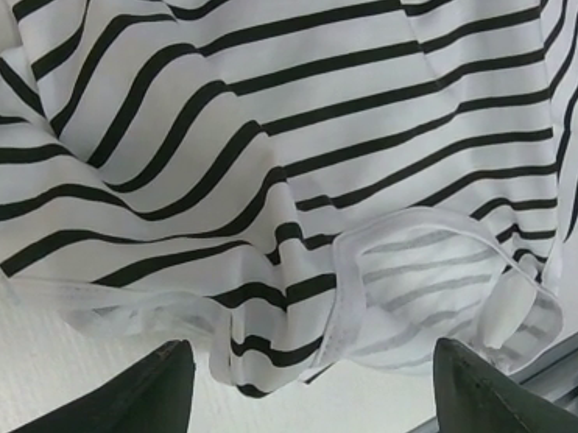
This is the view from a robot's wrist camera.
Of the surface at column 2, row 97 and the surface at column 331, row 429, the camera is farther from the surface at column 331, row 429.
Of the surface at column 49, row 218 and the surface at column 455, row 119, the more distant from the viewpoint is the surface at column 455, row 119.
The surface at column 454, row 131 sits 298 mm from the camera.
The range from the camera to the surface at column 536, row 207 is 312 mm.
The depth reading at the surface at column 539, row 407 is 95 mm.
